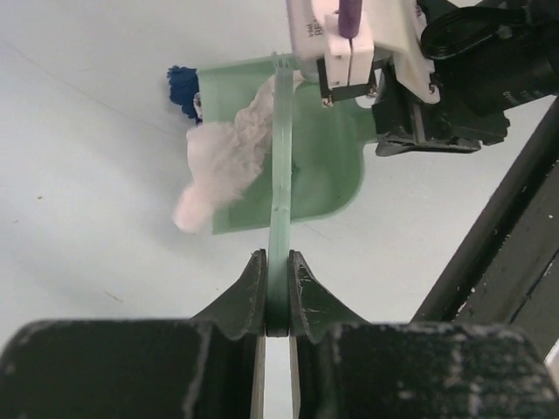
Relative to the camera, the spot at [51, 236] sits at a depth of 403 millimeters.
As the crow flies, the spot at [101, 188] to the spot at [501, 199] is 482 millimeters.
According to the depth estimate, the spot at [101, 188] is 404 millimeters from the camera.
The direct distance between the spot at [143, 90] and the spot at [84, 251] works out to 205 millimeters.
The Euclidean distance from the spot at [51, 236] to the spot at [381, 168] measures 403 millimeters.
